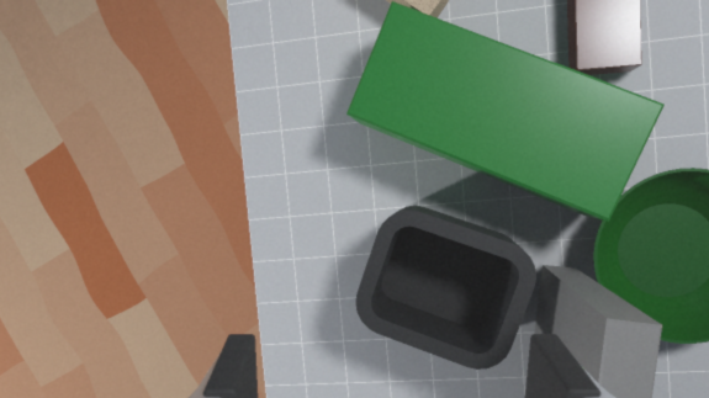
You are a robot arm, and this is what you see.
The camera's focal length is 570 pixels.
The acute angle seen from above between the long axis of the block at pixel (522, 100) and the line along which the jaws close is 23 deg.
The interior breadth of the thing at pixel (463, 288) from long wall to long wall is 48 millimetres.
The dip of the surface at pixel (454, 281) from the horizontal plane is 0 deg.
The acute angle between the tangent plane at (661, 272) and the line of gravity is 90 deg.
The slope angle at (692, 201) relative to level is 45 deg.
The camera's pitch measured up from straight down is 9 deg.
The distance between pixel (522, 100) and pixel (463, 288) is 110 millimetres.
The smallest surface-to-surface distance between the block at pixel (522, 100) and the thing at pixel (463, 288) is 26 millimetres.
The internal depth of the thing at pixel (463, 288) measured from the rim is 49 millimetres.
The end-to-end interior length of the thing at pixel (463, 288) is 62 millimetres.
